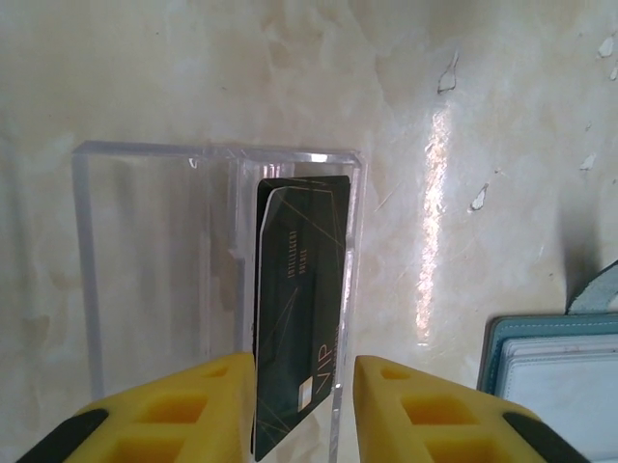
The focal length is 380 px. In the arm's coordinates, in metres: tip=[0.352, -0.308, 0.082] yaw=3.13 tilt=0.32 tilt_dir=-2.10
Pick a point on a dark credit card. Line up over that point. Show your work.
Dark credit card: at (299, 289)
Going straight down, the gripper lands at: (292, 330)
Gap right in the picture: about 0.003 m
Gap up in the picture: about 0.012 m
Picture right, in the arm's axes = (cos(yaw), sin(yaw)) = (cos(3.13), sin(3.13)) = (-1.000, 0.012)
Picture up, in the arm's axes = (-sin(yaw), cos(yaw)) = (-0.012, -1.000)
Move = gap right * picture right + gap up * picture up = 0.003 * (-1.000, 0.012) + 0.012 * (-0.012, -1.000) = (-0.003, -0.012) m
Goal = tip + move = (0.352, -0.308) + (-0.003, -0.012) = (0.349, -0.320) m
Length of the move = sqrt((-0.003)^2 + (-0.012)^2) = 0.012 m
Lined up before the move (within 0.02 m)? 0.012 < 0.02, so yes
